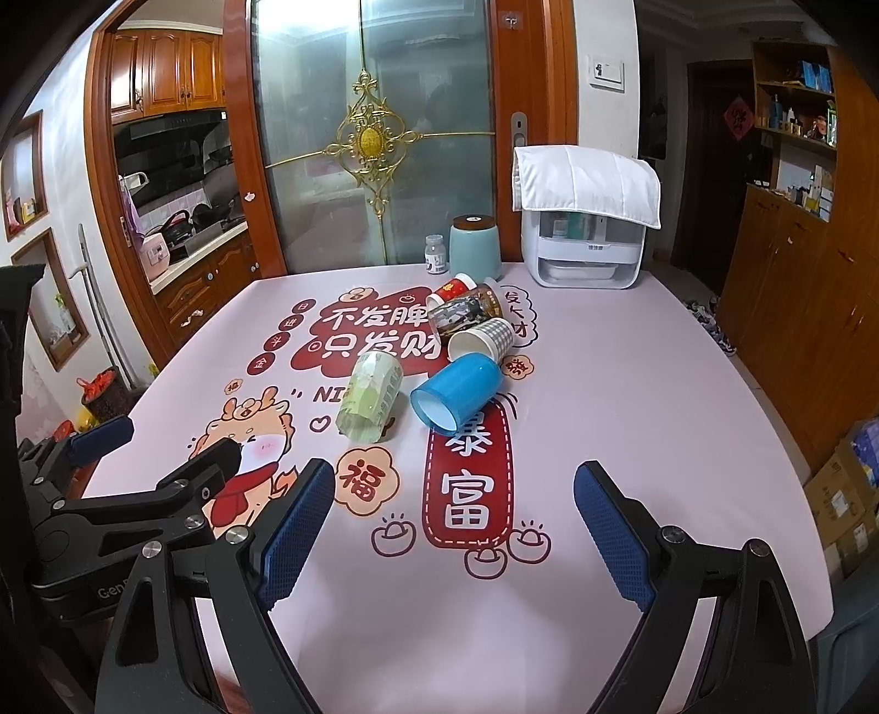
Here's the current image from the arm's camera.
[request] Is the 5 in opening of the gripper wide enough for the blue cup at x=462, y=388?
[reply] yep
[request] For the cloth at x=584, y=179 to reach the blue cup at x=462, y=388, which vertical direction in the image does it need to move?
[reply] down
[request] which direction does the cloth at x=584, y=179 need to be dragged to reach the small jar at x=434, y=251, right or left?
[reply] left
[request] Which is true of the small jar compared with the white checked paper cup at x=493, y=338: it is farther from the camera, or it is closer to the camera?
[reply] farther
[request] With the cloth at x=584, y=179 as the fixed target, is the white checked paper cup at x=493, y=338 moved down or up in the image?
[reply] up
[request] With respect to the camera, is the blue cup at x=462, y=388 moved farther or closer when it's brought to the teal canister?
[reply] farther
